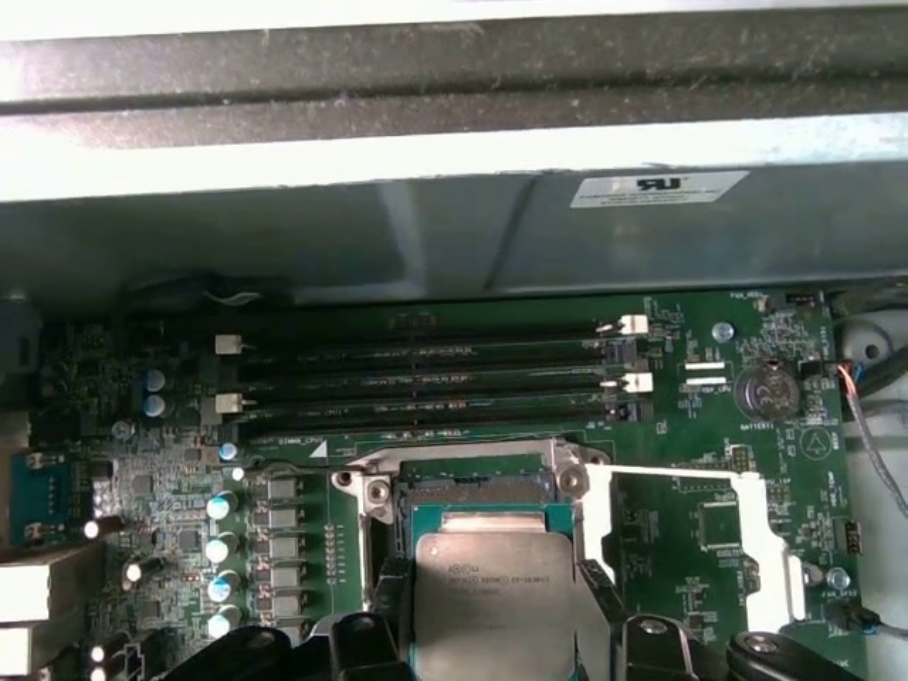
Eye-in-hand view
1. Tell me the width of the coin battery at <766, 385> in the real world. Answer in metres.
I'd say 0.024 m.
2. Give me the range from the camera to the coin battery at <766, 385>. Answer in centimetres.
The camera is 20.8 cm from the coin battery at <766, 385>.
